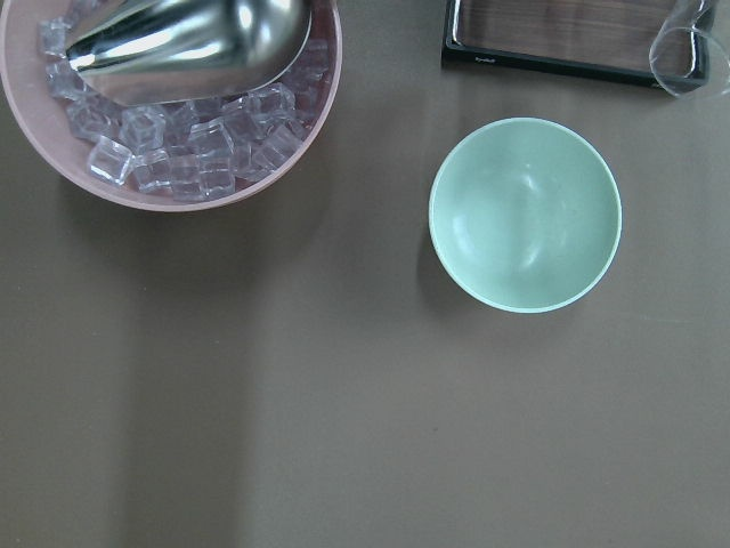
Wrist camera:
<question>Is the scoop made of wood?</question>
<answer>No, it's shiny metal.</answer>
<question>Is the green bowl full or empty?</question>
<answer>The green bowl is empty.</answer>
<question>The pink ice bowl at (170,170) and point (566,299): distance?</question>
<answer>280 millimeters</answer>
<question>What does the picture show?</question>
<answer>A grey surface holds a pink bowl of clear cubes with a metal scoop, a pale green bowl, and part of a dark-edged wooden tray with a clear object by it.</answer>
